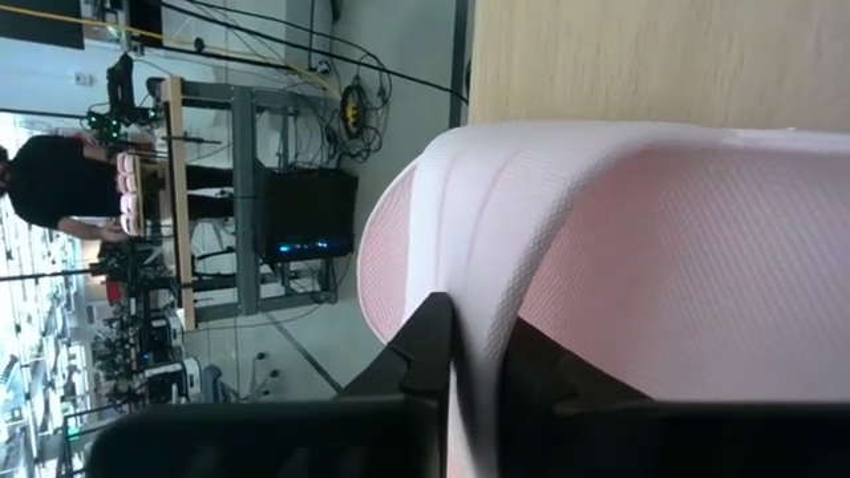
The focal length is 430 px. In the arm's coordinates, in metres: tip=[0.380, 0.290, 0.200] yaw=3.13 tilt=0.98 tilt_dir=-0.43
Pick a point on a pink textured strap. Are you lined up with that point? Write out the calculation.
Pink textured strap: pixel (624, 252)
Spot straight below the gripper: (568, 303)
Offset right in the image: about 0.014 m
Offset up in the image: about 0.016 m
Image right, in the arm's axes = (cos(yaw), sin(yaw)) = (cos(3.13), sin(3.13)) = (-1.000, 0.012)
Image up, in the arm's axes = (-sin(yaw), cos(yaw)) = (-0.012, -1.000)
Move = offset right * image right + offset up * image up = 0.014 * (-1.000, 0.012) + 0.016 * (-0.012, -1.000) = (-0.014, -0.016) m
Target = tip + move = (0.380, 0.290) + (-0.014, -0.016) = (0.366, 0.274) m
Length of the move = sqrt((-0.014)^2 + (-0.016)^2) = 0.021 m
Lined up (within 0.02 m)? 0.021 >= 0.02, so no
